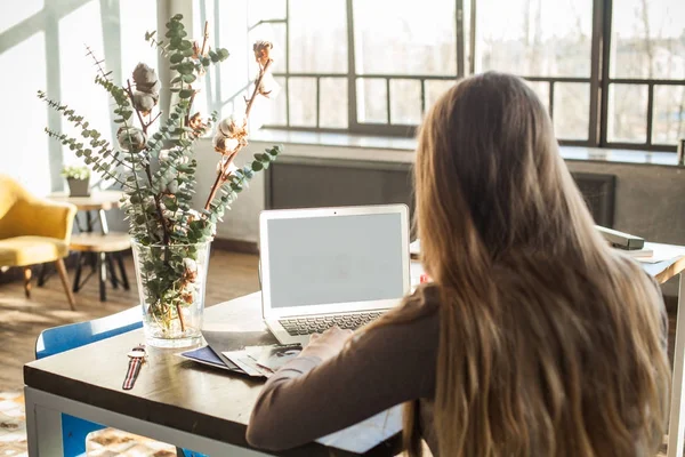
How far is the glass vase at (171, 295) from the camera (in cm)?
166.7
